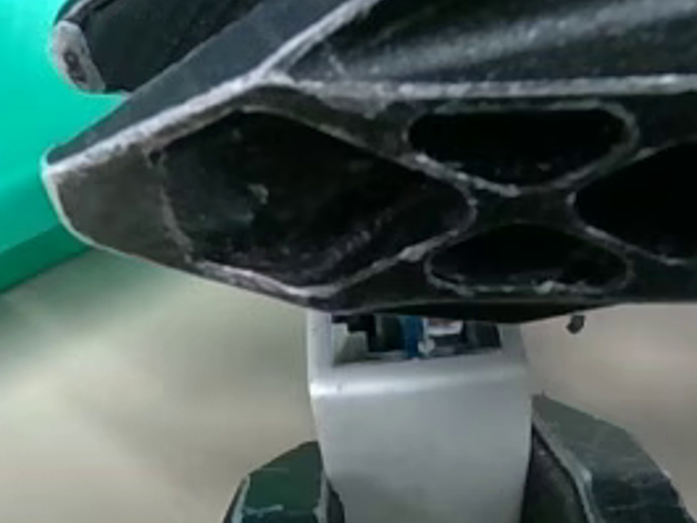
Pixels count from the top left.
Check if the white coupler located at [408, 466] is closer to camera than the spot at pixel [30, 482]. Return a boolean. True
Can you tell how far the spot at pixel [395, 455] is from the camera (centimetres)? 8.6 centimetres
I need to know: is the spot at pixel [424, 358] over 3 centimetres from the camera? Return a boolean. True
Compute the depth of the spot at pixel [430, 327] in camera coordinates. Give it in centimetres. 8.4 centimetres
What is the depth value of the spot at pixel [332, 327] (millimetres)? 88 millimetres
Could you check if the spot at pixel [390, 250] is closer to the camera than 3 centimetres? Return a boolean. False
